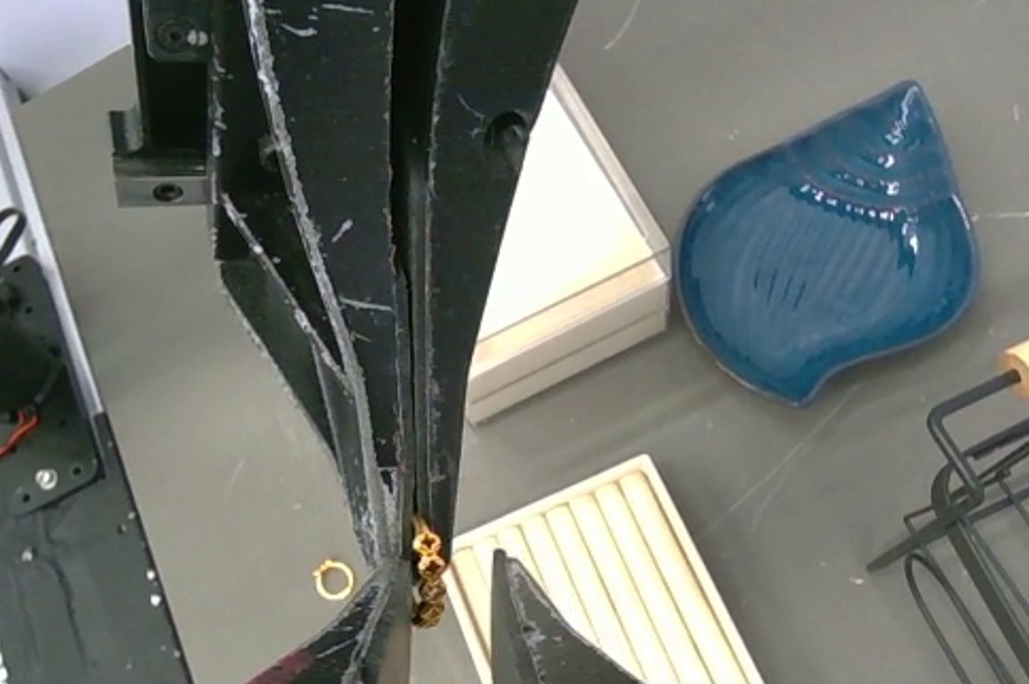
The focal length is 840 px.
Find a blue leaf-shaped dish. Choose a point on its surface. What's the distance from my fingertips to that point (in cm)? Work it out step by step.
Where the fingertips would meet: pixel (450, 579), depth ≈ 14.9 cm
Blue leaf-shaped dish: pixel (828, 251), depth ≈ 49.4 cm
Forward = object depth − fingertip depth = 49.4 − 14.9 = 34.5 cm
Right of the fingertips ≈ 21.6 cm
Down from the fingertips ≈ -14.8 cm
Straight-line distance = √(forward² + right² + down²) = √(34.5² + 21.6² + (-14.8)²) = 43.3 cm
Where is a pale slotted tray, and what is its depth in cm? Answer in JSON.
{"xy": [606, 544], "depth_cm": 46.8}
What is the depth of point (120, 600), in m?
0.534
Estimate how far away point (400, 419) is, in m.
0.141
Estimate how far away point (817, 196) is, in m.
0.502
